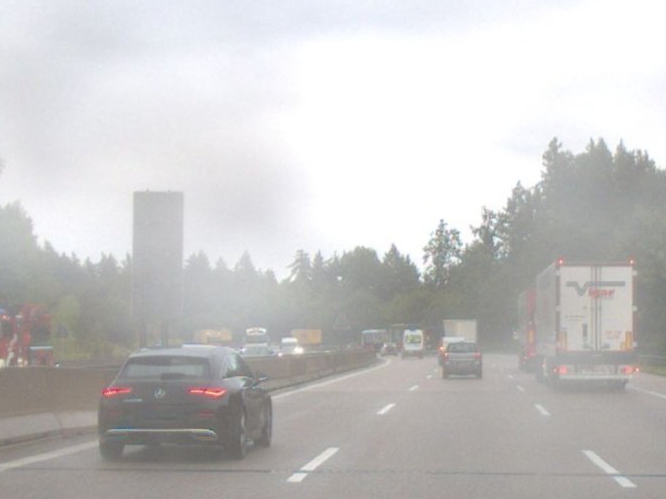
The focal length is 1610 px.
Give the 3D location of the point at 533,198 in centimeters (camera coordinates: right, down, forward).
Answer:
(627, -153, 5019)

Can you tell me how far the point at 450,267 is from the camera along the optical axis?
50410mm

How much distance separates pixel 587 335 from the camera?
4980 centimetres

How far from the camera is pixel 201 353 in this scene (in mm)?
18758

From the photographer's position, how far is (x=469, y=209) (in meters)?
50.4

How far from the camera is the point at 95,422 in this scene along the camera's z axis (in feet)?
61.3

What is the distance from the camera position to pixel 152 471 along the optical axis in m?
18.6

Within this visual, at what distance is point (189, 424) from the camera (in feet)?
60.9

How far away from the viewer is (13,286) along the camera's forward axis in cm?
6570

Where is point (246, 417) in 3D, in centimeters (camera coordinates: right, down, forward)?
(-100, 186, 1880)

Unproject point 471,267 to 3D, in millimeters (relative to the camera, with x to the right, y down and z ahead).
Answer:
(4331, 556, 50369)

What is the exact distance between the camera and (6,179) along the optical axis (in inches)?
2586
